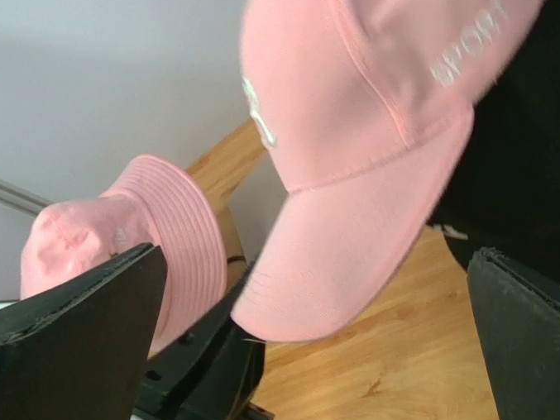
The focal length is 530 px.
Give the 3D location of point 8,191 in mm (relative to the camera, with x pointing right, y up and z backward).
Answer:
(-511, 36, -1038)

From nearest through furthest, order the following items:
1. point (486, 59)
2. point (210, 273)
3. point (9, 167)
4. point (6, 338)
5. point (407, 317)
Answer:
point (6, 338) < point (486, 59) < point (407, 317) < point (210, 273) < point (9, 167)

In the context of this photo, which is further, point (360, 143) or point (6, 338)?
point (360, 143)

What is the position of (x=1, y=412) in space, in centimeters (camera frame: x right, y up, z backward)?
(-4.0, -2.9, -8.1)

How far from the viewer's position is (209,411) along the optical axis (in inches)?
9.90

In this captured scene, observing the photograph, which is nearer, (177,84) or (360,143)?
(360,143)

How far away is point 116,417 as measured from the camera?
0.410 feet

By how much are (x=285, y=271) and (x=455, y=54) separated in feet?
0.420

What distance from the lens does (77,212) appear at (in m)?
0.579

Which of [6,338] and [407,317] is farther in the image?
[407,317]

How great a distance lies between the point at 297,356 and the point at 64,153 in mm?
618

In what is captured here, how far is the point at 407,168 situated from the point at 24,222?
3.248 ft

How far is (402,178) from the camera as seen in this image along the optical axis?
23.3 centimetres

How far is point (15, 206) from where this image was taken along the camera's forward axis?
3.451 ft

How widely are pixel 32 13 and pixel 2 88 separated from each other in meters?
0.159

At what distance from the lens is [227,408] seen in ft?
0.844

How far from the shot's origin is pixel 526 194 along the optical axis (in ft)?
0.845

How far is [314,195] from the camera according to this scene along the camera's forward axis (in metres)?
0.257

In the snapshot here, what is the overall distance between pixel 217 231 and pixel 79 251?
0.140 m

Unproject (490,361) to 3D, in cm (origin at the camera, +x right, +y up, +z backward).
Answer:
(5.1, -3.7, -12.6)

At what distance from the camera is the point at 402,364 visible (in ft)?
1.533

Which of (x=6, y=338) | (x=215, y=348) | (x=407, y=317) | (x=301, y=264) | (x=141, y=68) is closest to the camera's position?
(x=6, y=338)

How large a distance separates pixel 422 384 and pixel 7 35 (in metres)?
0.715
